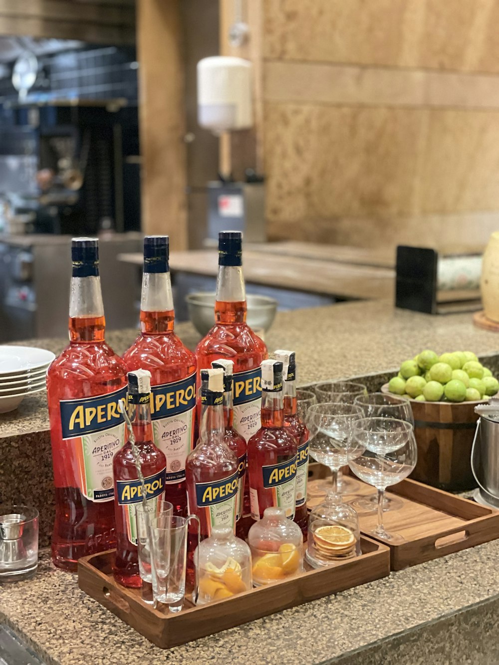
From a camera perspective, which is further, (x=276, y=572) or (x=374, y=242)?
(x=374, y=242)

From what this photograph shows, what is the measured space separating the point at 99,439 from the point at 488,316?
144 centimetres

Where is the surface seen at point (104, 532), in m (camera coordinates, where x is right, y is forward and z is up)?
(-0.20, 1.15, -0.28)

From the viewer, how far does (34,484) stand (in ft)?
4.17

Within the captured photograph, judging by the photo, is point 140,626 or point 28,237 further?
point 28,237

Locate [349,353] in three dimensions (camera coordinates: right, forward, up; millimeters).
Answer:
(228, 1912, -48)

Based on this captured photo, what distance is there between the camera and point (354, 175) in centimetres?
574

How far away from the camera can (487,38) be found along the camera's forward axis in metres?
6.21

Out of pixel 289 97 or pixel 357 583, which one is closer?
pixel 357 583

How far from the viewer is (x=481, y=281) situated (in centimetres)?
223

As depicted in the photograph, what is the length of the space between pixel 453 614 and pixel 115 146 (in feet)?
18.6

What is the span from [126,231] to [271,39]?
6.57ft

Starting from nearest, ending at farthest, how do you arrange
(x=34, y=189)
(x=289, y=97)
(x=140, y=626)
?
(x=140, y=626), (x=289, y=97), (x=34, y=189)

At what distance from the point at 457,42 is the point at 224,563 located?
5.77 metres

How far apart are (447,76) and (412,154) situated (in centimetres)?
64

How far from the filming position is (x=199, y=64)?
492 cm

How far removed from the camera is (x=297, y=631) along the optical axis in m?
1.02

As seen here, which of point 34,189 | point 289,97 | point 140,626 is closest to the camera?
point 140,626

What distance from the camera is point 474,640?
3.67 feet

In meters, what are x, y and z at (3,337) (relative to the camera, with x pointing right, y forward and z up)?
(-1.76, 5.98, -0.04)

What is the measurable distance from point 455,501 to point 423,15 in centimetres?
513

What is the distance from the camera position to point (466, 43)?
6102 millimetres

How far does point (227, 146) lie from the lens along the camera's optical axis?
18.0 feet
